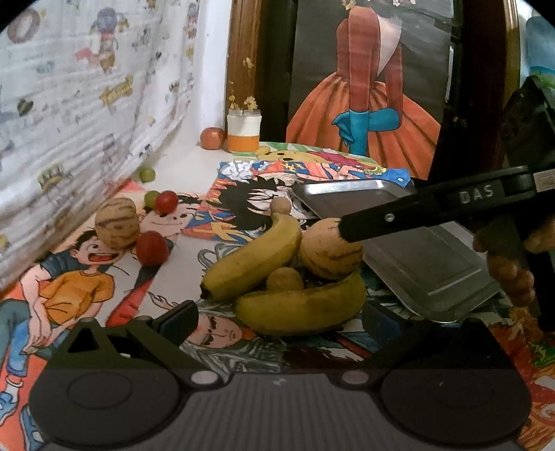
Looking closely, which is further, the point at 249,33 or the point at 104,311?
the point at 249,33

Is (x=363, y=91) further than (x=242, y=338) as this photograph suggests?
Yes

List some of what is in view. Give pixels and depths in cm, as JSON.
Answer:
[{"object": "orange-red fruit", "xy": [212, 138], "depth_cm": 59.0}, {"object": "white-and-orange jar", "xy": [244, 134], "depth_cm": 56.1}, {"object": "small brown fruit", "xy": [284, 280], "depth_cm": 17.9}, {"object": "metal tray", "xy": [416, 257], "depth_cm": 26.0}, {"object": "striped pepino melon", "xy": [330, 250], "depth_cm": 19.3}]

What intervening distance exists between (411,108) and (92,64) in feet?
3.155

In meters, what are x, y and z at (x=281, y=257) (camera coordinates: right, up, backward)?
(0.001, -0.014, -0.203)

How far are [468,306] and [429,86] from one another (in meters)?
0.914

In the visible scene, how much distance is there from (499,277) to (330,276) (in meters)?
0.137

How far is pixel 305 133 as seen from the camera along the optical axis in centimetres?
85.7

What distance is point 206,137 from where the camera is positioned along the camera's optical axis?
0.589 metres

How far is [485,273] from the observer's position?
23.1 centimetres

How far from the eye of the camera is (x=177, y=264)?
21.2 centimetres

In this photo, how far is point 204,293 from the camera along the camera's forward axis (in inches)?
6.75

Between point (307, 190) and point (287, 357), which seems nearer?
point (287, 357)

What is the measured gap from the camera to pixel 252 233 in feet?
0.905

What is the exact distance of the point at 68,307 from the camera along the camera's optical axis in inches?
5.78

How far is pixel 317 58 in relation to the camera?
0.708 m

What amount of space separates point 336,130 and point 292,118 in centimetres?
16.0

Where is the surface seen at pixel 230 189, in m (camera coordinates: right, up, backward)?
(-0.076, 0.076, -0.382)
